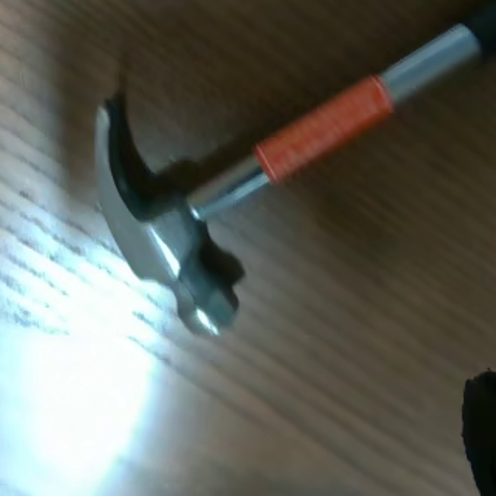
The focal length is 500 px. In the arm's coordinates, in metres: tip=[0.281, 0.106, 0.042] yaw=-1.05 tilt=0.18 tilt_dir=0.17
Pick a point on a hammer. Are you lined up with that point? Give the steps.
Hammer: pixel (158, 212)
Going straight down, the gripper lands at: (208, 299)
Gap right in the picture ≈ -0.012 m
Gap up in the picture ≈ 0.024 m
Picture right, in the arm's axes = (cos(yaw), sin(yaw)) = (cos(-1.05), sin(-1.05)) = (0.498, -0.867)
Picture up, in the arm's axes = (-sin(yaw), cos(yaw)) = (0.867, 0.498)
Move = gap right × picture right + gap up × picture up = -0.012 × (0.498, -0.867) + 0.024 × (0.867, 0.498) = (0.015, 0.022) m
Target = tip + move = (0.281, 0.106) + (0.015, 0.022) = (0.296, 0.128) m
Length of the move = √(0.015² + 0.022²) = 0.027 m
Lined up (within 0.02 m)? 0.027 ≥ 0.02, so no
